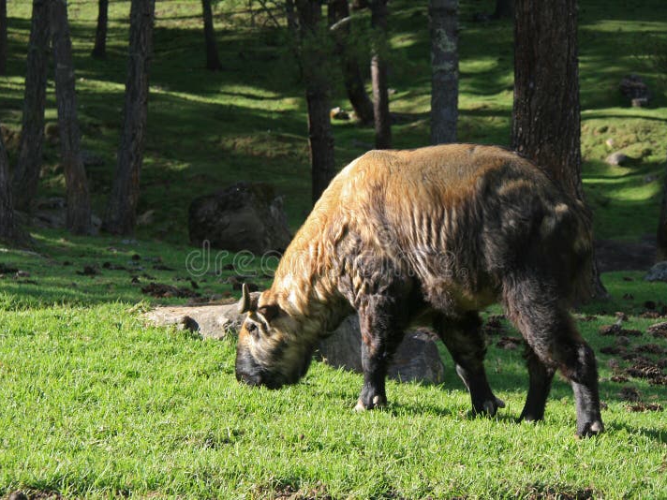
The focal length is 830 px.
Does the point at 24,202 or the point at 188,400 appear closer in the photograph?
the point at 188,400

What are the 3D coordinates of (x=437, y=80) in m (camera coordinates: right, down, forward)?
(2.23, -3.60, 17.71)

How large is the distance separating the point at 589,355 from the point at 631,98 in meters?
34.1

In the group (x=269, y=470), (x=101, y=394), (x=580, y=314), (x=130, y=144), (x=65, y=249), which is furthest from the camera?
(x=130, y=144)

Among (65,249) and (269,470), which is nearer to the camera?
(269,470)

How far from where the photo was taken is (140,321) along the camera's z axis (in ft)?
33.9

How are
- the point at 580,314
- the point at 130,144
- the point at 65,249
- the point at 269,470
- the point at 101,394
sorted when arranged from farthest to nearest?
the point at 130,144 > the point at 65,249 > the point at 580,314 > the point at 101,394 > the point at 269,470

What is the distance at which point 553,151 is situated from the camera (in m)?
15.5

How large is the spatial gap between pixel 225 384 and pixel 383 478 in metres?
2.72

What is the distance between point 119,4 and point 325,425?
5816 centimetres

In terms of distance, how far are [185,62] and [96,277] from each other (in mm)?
36393

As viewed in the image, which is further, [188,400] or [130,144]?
[130,144]

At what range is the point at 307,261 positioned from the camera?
8.14m

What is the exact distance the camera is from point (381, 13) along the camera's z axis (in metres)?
31.3

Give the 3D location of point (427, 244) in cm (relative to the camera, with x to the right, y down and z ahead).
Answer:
(84, -5, 741)

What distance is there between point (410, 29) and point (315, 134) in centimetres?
2800

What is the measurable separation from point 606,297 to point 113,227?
14.2m

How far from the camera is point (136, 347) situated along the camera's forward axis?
365 inches

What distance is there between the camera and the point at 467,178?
7361 mm

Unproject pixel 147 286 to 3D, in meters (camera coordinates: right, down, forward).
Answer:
(-3.02, 0.60, 13.44)

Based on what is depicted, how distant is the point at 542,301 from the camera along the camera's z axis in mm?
6920

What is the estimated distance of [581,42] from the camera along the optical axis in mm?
45296

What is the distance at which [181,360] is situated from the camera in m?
9.03
